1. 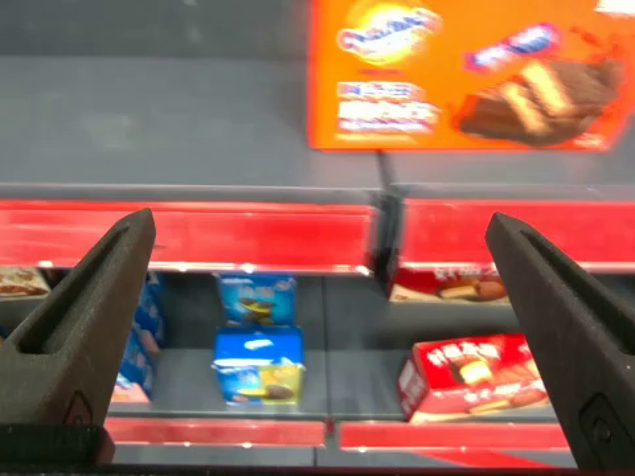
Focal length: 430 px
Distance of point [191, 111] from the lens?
28.3 cm.

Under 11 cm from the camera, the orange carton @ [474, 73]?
no

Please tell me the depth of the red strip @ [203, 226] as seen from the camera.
23.6 cm from the camera.

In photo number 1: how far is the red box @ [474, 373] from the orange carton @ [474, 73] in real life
~37.5 cm

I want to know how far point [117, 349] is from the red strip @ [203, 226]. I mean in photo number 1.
Looks like 14.7 cm.

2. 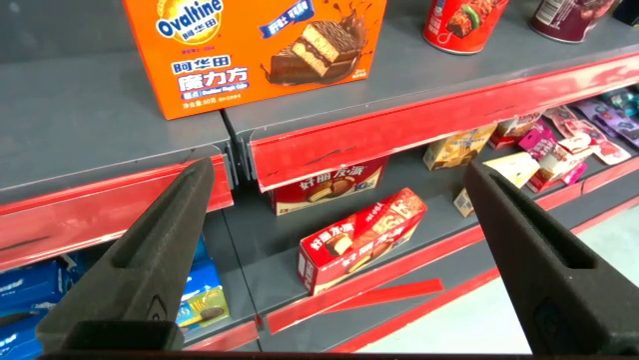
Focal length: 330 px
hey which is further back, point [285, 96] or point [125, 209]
Farther: point [285, 96]

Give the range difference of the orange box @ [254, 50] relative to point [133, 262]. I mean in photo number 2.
Roughly 15.2 cm farther from the camera.

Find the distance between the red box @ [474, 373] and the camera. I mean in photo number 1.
Around 50.0 cm.

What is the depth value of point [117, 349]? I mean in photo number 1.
9.4 cm or so.

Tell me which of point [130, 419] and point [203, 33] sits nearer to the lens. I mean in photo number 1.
It looks like point [203, 33] is nearer.

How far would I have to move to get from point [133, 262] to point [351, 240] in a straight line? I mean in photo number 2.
It comes to 48.0 cm.

